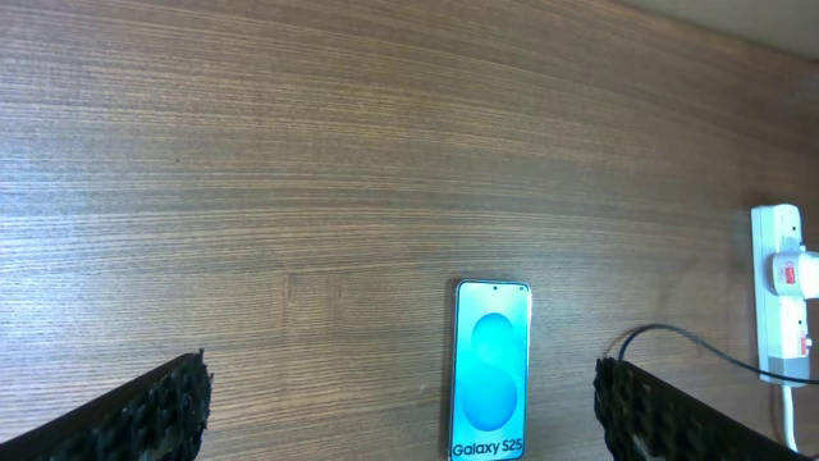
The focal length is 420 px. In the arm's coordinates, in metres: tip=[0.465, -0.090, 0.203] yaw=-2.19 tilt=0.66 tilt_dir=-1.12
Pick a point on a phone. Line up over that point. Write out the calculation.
Phone: at (493, 302)
Spot straight below the gripper: (302, 310)
Offset right in the image ~ 0.153 m
Offset up in the image ~ 0.004 m
Image right, in the arm's axes = (cos(yaw), sin(yaw)) = (cos(-2.19), sin(-2.19)) = (-0.580, -0.814)
Image up, in the arm's axes = (-sin(yaw), cos(yaw)) = (0.814, -0.580)
Move = offset right * image right + offset up * image up = 0.153 * (-0.580, -0.814) + 0.004 * (0.814, -0.580) = (-0.085, -0.127) m
New position = tip + move = (0.465, -0.090) + (-0.085, -0.127) = (0.380, -0.217) m
Length of the move = sqrt((-0.085)**2 + (-0.127)**2) = 0.153 m
Lined up before moving (within 0.02 m)? 0.153 >= 0.02, so no
